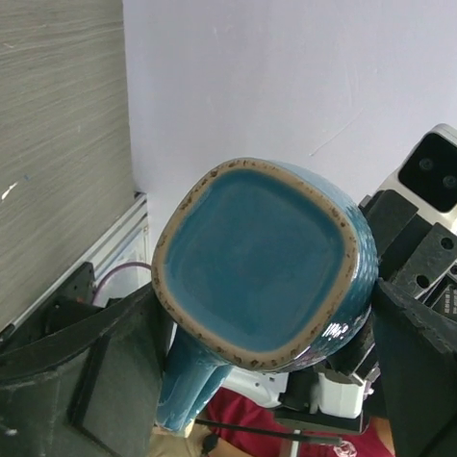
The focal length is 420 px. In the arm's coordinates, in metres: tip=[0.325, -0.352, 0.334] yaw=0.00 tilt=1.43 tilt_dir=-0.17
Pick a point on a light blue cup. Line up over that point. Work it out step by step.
Light blue cup: at (264, 259)
Where the gripper would land: left of the picture
Error right in the picture ≈ -0.009 m (measured parallel to the ground, though from here the point appears right of the landing spot)
Error up in the picture ≈ 0.036 m
Picture right, in the arm's axes = (cos(yaw), sin(yaw)) = (cos(0.00), sin(0.00)) = (1.000, 0.000)
Picture up, in the arm's axes = (-sin(yaw), cos(yaw)) = (0.000, 1.000)
Move = error right · picture right + error up · picture up = -0.009 · (1.000, 0.000) + 0.036 · (0.000, 1.000) = (-0.009, 0.036) m
Goal = tip + move = (0.325, -0.352) + (-0.009, 0.036) = (0.316, -0.316) m
Length of the move = √((-0.009)² + 0.036²) = 0.037 m
Lined up to begin with (within 0.02 m)? 0.037 ≥ 0.02, so no
